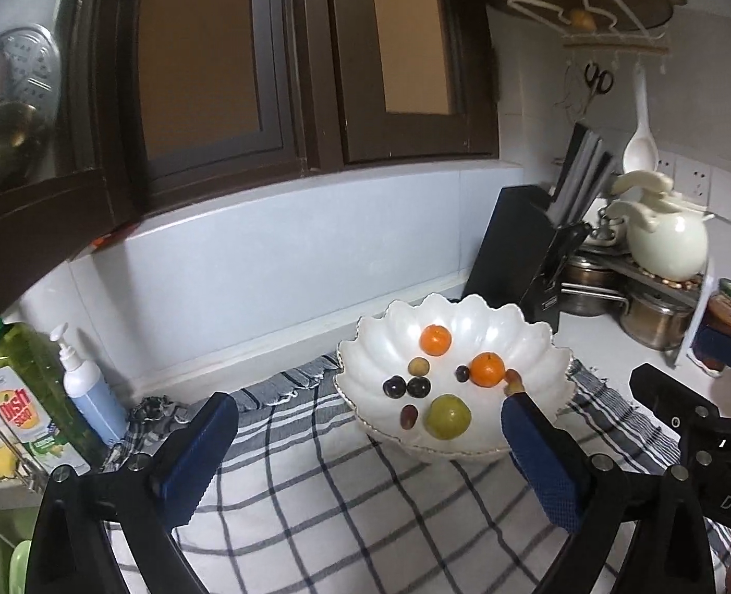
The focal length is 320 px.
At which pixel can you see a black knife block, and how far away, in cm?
(520,246), 40.6 cm

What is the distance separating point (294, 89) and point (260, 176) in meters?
0.154

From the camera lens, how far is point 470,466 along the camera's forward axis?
0.952ft

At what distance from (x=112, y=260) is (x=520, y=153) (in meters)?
0.721

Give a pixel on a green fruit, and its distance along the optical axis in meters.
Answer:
(448,417), 0.302 meters

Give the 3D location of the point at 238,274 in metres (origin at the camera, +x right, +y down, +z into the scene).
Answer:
(-0.163, -0.029, 0.390)

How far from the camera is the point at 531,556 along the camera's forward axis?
0.185m

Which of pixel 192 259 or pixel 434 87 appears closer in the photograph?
pixel 192 259

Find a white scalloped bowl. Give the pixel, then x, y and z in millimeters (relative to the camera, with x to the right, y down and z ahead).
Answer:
[478,309], at (169, 18, 459)

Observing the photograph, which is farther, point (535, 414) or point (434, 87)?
point (434, 87)

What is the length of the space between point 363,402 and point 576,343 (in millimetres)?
363

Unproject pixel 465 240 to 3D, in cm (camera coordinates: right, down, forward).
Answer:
(18.2, -10.3, 55.7)

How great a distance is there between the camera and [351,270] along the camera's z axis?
47.1 cm

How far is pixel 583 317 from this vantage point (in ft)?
1.646

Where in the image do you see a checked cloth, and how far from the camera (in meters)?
[353,523], 0.248 meters

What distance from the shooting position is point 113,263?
300 millimetres

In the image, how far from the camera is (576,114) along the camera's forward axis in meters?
0.453

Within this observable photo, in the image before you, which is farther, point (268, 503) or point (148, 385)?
point (148, 385)

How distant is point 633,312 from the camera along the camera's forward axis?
41.3 cm

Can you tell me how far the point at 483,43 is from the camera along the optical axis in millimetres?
474

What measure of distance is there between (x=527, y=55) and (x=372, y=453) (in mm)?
742

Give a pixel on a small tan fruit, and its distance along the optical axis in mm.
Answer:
[418, 366], 407 mm

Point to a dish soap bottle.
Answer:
(29, 392)
